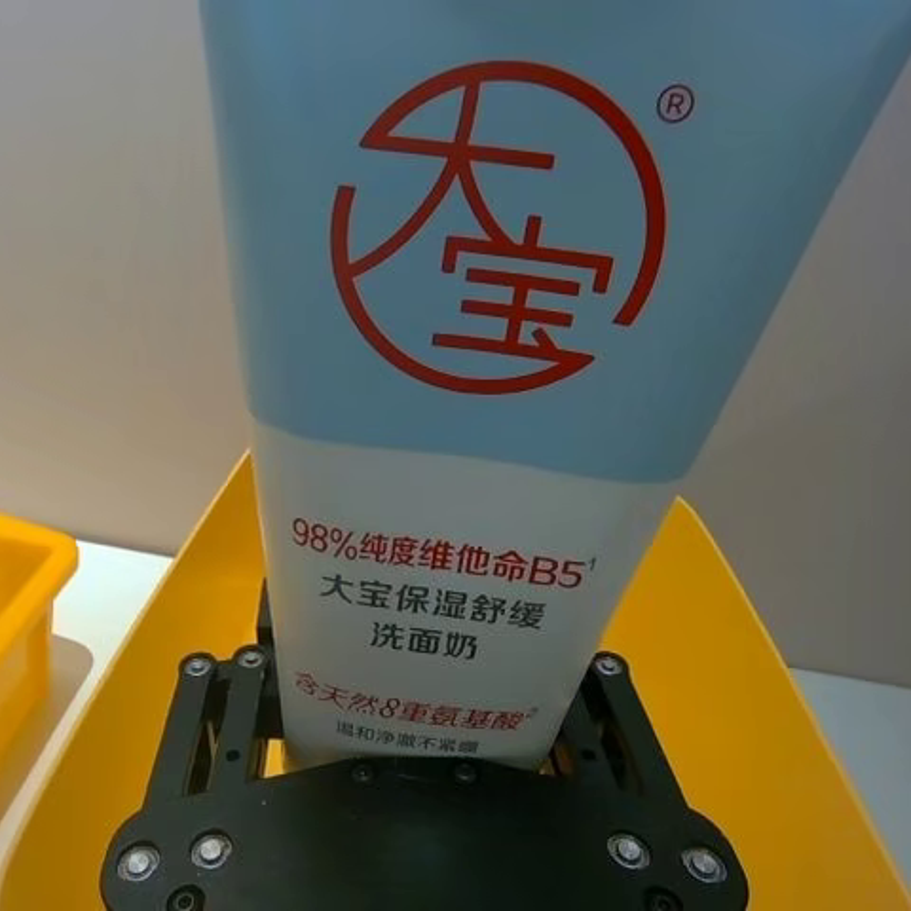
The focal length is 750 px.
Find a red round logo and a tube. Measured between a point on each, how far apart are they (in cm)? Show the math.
Red round logo: at (528, 350), depth ≈ 7.8 cm
Tube: at (524, 219), depth ≈ 7.0 cm
Difference across the image ≈ 1.2 cm
Depth difference = 7.8 − 7.0 = 0.8 cm
Distance = √(difference across the image² + depth difference²) = √(1.2² + 0.8²) = 1.4 cm
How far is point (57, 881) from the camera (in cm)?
15.6
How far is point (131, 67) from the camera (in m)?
0.32
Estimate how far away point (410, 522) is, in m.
0.10
